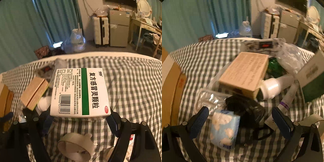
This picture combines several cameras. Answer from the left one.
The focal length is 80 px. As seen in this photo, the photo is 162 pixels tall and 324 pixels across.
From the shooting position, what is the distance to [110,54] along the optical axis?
0.30 metres

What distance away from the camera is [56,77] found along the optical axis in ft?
0.34

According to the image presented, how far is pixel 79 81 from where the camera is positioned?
9.9cm

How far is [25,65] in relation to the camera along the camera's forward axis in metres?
0.37

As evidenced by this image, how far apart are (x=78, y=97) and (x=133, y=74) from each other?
23.2 cm

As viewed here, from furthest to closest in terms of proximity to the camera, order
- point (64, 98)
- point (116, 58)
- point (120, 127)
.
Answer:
point (116, 58), point (64, 98), point (120, 127)

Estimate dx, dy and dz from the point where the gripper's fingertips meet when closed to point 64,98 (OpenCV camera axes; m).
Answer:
(-0.019, -0.020, -0.041)

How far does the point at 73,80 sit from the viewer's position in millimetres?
99

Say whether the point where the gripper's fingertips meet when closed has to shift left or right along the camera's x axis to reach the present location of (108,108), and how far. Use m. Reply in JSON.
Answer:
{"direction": "right", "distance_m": 0.032}

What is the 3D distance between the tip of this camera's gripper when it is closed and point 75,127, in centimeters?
9.5

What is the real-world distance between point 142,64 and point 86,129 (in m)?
0.31

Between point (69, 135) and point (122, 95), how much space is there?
0.580 ft

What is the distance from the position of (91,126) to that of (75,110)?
0.13m

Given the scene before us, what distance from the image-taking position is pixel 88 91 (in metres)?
0.09

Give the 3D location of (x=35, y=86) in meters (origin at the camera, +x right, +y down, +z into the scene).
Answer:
(-0.153, 0.018, 0.225)

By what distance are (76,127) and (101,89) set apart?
0.468 ft

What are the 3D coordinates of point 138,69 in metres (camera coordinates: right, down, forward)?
(0.211, -0.043, 0.225)

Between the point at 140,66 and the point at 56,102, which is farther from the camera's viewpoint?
the point at 140,66

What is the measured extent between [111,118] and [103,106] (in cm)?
1.7

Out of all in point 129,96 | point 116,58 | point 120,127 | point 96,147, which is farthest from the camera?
point 116,58

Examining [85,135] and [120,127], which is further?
[85,135]

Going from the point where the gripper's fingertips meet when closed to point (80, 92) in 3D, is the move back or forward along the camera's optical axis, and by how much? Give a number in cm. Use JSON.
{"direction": "back", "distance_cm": 3.7}

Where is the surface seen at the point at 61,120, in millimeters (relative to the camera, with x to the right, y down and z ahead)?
(-55, 111, 190)

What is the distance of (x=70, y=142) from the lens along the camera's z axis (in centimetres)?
10.3

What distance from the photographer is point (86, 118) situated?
0.08 m

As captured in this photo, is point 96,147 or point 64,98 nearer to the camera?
point 64,98

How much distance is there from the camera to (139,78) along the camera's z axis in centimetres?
21.3
